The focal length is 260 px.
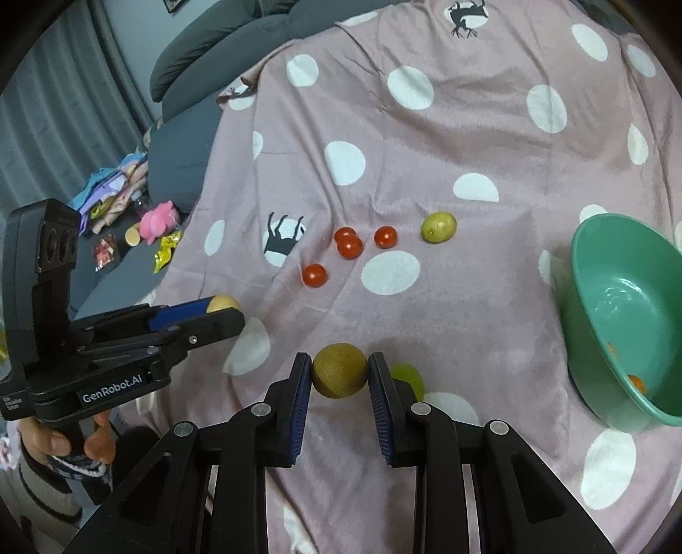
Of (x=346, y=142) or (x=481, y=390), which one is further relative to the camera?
(x=346, y=142)

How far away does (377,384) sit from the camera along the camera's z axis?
3.81 inches

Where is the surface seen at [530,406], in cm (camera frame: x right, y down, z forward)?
(13.2, 8.0, 13.4)

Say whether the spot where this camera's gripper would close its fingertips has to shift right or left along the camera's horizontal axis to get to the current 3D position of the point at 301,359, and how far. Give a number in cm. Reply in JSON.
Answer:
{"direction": "left", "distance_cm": 1.8}

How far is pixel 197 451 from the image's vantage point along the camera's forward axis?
0.061 metres

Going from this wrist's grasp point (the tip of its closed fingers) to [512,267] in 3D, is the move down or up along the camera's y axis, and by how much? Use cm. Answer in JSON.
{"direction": "up", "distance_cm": 6.1}

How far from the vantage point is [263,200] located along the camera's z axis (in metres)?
0.373

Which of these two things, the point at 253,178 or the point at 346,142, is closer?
the point at 346,142

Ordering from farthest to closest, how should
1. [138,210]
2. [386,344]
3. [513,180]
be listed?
[138,210] → [513,180] → [386,344]

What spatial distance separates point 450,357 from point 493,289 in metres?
0.084

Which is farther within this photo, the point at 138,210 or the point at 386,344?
the point at 138,210

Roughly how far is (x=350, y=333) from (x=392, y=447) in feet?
0.622

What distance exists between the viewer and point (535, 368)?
5.90 inches

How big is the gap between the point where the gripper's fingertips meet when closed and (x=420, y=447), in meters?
0.068

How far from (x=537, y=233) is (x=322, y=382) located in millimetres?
268

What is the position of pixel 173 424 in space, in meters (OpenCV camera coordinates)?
(-0.192, 0.153, 0.229)

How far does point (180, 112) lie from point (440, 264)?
0.972 m

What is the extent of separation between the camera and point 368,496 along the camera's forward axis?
14.1 cm

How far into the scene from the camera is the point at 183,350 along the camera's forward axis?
0.406 ft

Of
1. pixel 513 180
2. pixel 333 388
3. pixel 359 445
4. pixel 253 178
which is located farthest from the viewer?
pixel 253 178

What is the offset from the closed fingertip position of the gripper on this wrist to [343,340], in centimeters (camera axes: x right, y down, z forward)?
(0.3, 1.0, 12.3)

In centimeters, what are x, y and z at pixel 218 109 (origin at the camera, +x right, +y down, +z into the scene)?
(-29.1, -43.8, 46.9)

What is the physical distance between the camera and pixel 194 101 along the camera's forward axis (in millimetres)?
587

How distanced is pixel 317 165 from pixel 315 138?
5.0 centimetres

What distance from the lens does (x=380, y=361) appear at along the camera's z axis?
11.0 cm

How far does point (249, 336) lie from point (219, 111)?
55.6 centimetres

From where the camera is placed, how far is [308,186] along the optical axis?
36.1 cm
